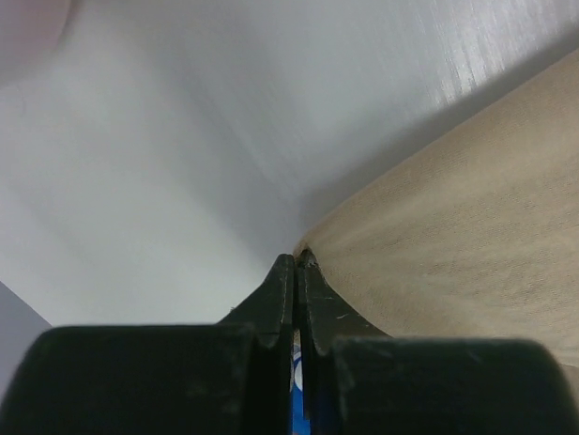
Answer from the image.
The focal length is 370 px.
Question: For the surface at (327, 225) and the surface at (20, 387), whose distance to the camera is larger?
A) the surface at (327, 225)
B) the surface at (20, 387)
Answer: A) the surface at (327, 225)

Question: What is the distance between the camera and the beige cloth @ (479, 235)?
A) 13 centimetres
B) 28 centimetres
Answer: A) 13 centimetres

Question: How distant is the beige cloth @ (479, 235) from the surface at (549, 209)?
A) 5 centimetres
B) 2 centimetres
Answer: B) 2 centimetres

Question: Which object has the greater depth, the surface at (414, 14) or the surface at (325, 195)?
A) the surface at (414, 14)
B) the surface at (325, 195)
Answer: B) the surface at (325, 195)

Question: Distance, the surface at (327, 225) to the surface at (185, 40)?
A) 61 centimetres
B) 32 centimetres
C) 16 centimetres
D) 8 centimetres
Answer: D) 8 centimetres

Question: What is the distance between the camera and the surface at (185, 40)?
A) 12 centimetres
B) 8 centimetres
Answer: A) 12 centimetres

